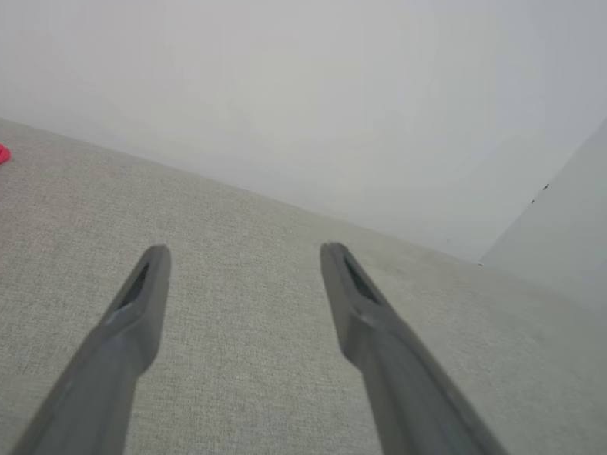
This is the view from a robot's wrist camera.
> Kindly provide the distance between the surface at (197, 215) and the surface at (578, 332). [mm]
450 mm or so.
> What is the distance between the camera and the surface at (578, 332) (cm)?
Estimated at 47.7 cm.
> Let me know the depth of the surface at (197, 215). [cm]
That's 34.5 cm.
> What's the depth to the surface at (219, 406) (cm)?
Roughly 21.4 cm from the viewpoint.
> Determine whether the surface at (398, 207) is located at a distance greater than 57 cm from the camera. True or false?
true
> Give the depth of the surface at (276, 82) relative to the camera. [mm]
Approximately 528 mm.
